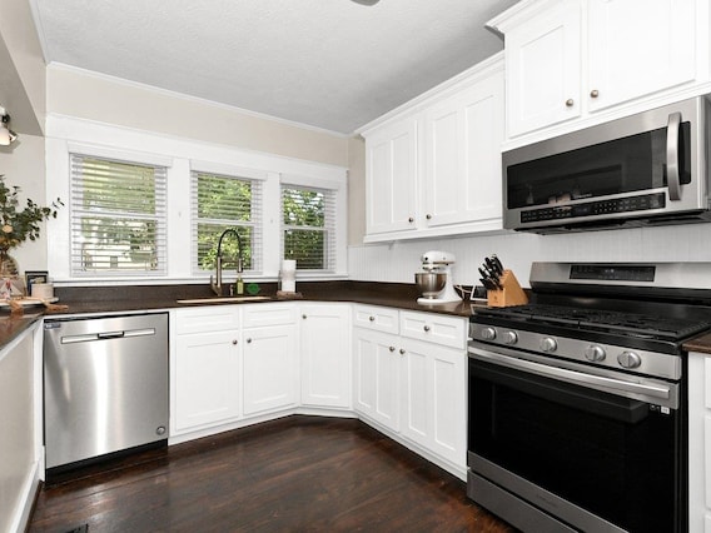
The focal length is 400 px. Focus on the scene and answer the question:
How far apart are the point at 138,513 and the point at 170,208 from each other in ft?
6.98

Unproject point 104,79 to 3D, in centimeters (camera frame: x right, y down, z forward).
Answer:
(-185, -138, 285)

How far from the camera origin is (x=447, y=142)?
2645 mm

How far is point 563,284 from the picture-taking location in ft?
7.43

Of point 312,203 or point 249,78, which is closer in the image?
point 249,78

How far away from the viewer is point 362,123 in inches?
151

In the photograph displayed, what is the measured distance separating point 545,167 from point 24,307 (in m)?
3.01

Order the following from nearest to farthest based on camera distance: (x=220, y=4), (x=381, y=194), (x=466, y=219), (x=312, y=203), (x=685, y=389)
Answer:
(x=685, y=389) < (x=220, y=4) < (x=466, y=219) < (x=381, y=194) < (x=312, y=203)

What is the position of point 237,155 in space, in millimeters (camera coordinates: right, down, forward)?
(-1046, -979, 3472)

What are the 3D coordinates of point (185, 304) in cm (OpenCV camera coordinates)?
(-115, 26, 265)

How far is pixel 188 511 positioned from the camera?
1910 millimetres

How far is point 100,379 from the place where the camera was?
2307mm

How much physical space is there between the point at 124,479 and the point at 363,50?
293cm

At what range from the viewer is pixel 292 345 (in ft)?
10.3

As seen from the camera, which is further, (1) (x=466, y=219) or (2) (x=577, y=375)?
(1) (x=466, y=219)

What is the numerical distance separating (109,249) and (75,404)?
1.18m

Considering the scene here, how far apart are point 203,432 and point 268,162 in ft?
7.62

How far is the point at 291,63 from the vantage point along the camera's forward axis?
8.81ft

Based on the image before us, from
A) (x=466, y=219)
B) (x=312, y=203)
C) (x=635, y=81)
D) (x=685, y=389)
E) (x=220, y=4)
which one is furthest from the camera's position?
(x=312, y=203)

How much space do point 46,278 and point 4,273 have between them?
0.29 meters

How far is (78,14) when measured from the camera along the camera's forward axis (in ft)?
7.09

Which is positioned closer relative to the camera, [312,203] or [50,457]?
[50,457]

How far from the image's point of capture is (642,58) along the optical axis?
1674 mm
